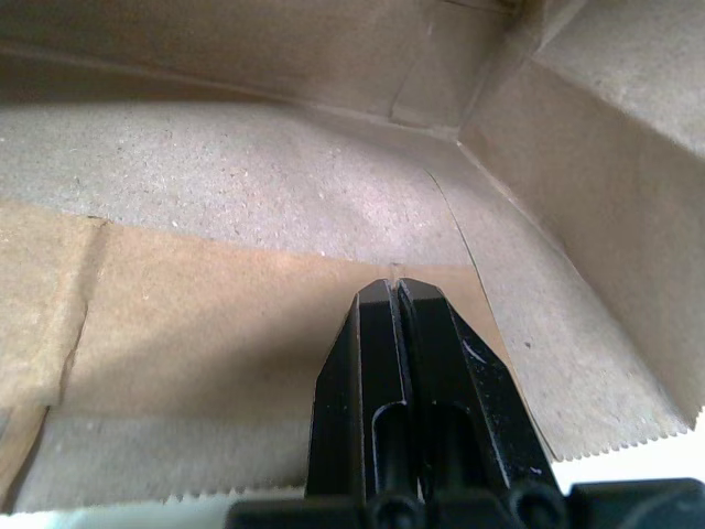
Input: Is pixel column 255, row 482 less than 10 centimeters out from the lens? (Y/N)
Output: Y
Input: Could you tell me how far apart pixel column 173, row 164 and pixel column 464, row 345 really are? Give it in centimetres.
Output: 10.1 centimeters
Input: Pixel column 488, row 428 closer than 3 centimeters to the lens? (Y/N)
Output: N
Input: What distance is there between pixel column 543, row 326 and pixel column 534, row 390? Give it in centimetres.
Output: 2.3 centimeters
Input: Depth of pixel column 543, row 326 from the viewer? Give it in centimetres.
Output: 12.1 centimeters
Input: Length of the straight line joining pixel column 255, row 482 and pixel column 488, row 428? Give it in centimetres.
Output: 4.1 centimeters
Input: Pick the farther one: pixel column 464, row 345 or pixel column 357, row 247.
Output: pixel column 357, row 247
